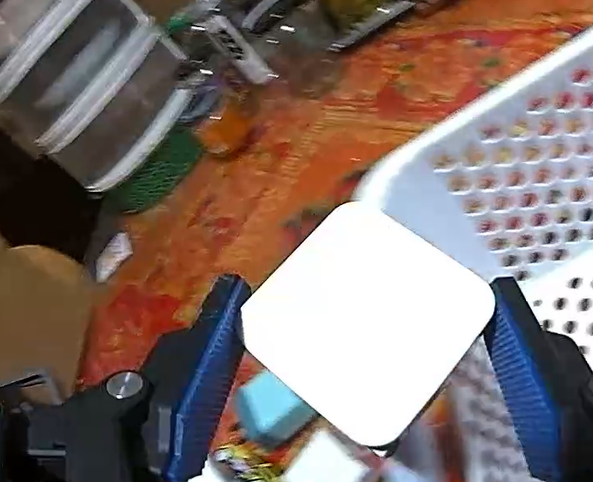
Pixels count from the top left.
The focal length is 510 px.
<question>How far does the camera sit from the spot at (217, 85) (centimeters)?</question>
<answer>About 58.2 centimeters.</answer>
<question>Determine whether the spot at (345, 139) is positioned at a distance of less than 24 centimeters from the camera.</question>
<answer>No.</answer>
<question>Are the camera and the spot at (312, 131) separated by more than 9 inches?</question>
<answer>Yes.</answer>
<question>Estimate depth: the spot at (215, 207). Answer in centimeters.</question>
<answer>About 57.7 centimeters.</answer>
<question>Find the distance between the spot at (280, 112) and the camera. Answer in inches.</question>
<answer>About 23.7 inches.</answer>
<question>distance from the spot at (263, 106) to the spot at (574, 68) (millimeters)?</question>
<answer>About 502 millimeters.</answer>
